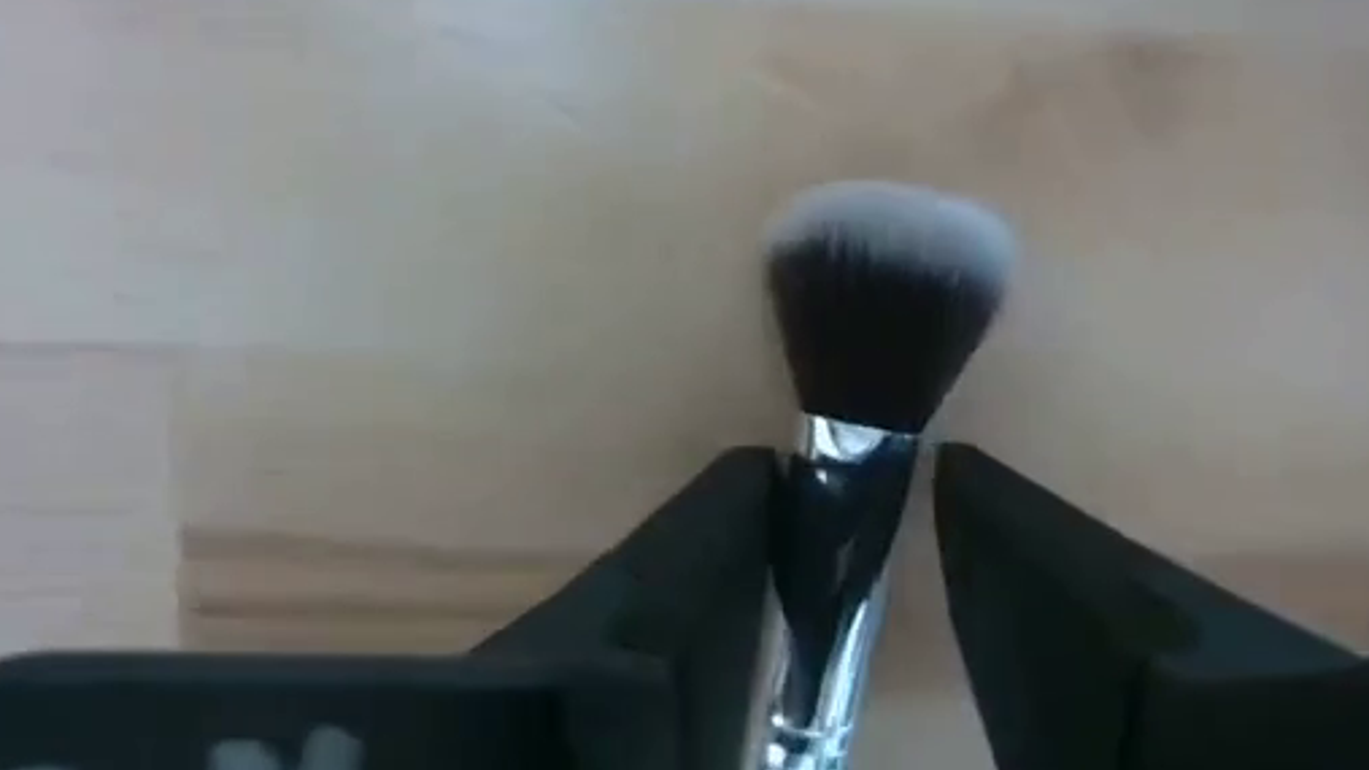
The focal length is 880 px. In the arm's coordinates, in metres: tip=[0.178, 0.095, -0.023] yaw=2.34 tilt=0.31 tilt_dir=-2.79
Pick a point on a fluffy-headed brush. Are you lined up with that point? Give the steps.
Fluffy-headed brush: pixel (884, 317)
Where the gripper would land: (849, 467)
Offset right in the picture: about 0.000 m
Offset up in the picture: about 0.021 m
Picture right, in the arm's axes = (cos(yaw), sin(yaw)) = (cos(2.34), sin(2.34)) = (-0.696, 0.718)
Picture up, in the arm's axes = (-sin(yaw), cos(yaw)) = (-0.718, -0.696)
Move = offset right * picture right + offset up * picture up = 0.000 * (-0.696, 0.718) + 0.021 * (-0.718, -0.696) = (-0.015, -0.015) m
New position = tip + move = (0.178, 0.095) + (-0.015, -0.015) = (0.163, 0.080) m
Length of the move = sqrt((-0.015)^2 + (-0.015)^2) = 0.021 m
Lined up (within 0.02 m)? 0.021 >= 0.02, so no
